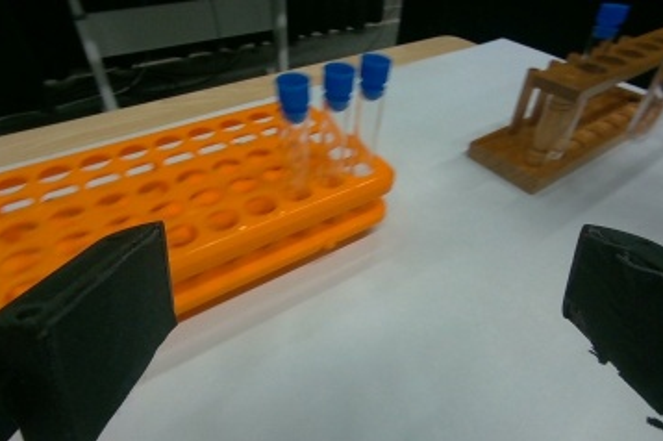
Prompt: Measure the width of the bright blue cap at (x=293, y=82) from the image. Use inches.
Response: 0.5

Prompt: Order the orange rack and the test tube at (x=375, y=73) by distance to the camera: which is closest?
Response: test tube

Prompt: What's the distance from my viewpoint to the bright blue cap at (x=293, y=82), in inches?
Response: 7.1

